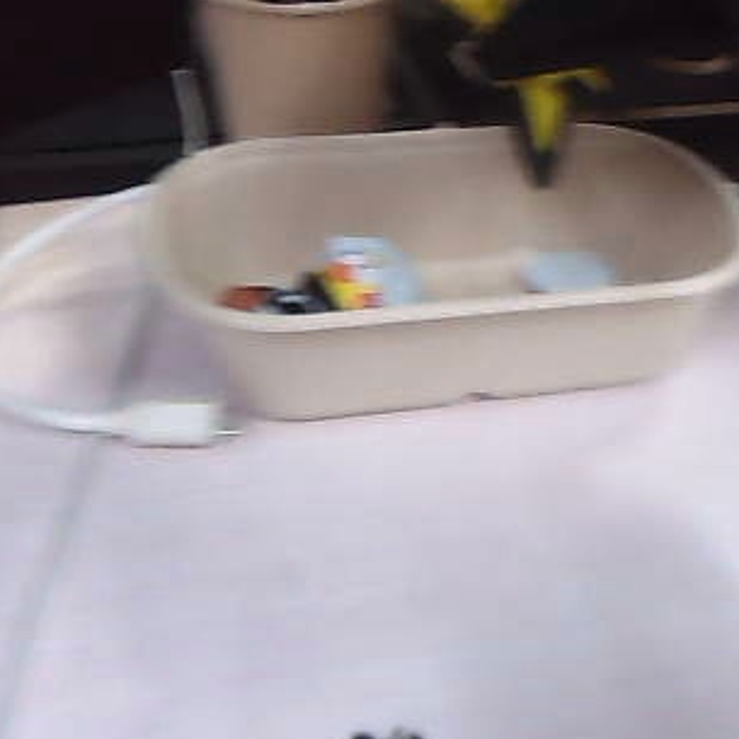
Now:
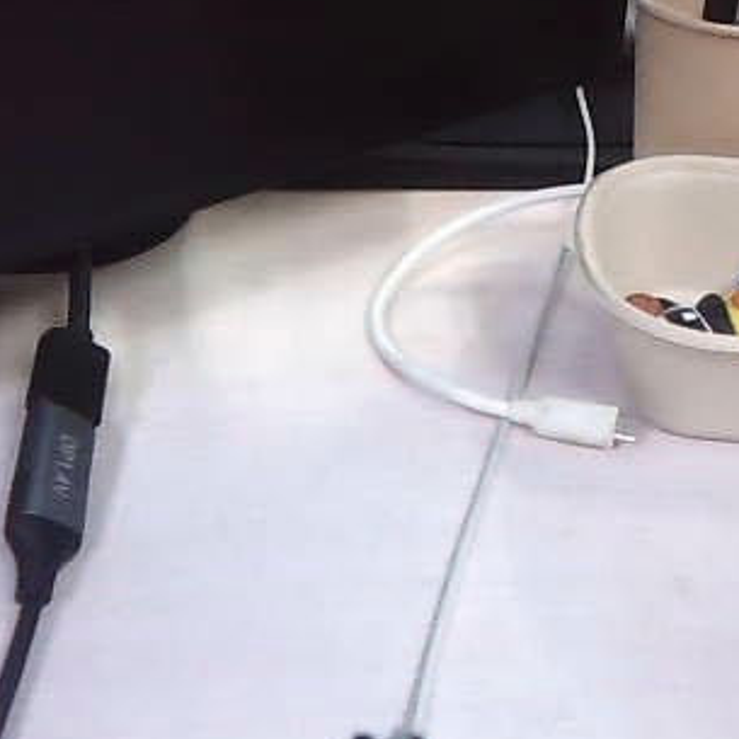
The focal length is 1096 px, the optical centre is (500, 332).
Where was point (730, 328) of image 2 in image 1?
[327, 303]
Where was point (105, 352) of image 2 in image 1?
out of view
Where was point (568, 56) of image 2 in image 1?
[134, 51]
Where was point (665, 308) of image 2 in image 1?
[260, 295]
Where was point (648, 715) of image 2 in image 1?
[249, 703]
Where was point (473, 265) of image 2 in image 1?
[67, 277]
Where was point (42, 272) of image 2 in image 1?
out of view
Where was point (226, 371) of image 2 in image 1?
out of view
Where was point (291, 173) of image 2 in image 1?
out of view
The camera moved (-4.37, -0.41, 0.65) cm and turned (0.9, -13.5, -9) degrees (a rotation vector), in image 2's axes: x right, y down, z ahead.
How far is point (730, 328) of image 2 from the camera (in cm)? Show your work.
In image 1: (327, 303)
Lens distortion: small
With the camera's turn undone = (327, 303) rotated by (-0.9, 13.5, 9) degrees = (591, 314)
Parallax in x = 591 - 730 = -139 px
Pixels from centre = 591 - 500 = 91 px
Depth = (focal length × move right - pixels from centre × move ahead) / parallax = (1096 × (-4.37) - 91 × 0.65) / (-139) = (-4789.52 - 59.15) / (-139) = -4848.67 / (-139) = 34.9 cm
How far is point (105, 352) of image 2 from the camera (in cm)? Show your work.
In image 1: out of view, so can't triangulate
Depth by eye ≈ 32.7 cm
